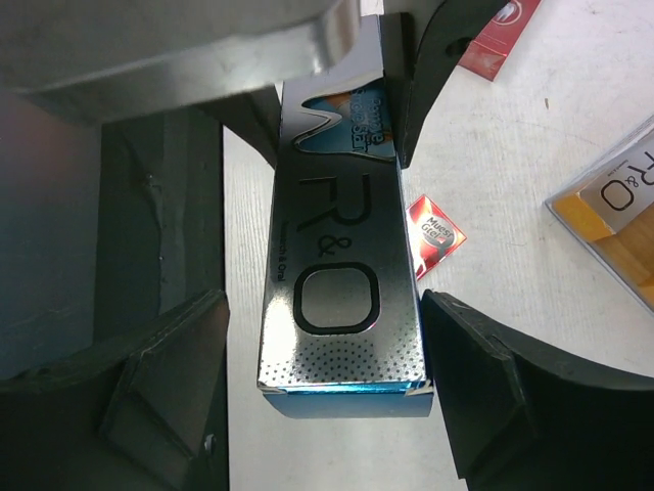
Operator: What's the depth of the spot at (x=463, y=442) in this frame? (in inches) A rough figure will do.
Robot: 4 inches
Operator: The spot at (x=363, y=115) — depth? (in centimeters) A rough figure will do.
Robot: 17 centimeters
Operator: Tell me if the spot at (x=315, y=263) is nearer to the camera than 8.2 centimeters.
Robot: no
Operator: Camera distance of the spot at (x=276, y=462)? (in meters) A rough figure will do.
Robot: 0.37 meters
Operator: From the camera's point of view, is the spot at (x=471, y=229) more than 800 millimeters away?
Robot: no
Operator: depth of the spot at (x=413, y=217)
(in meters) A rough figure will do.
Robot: 0.36 meters
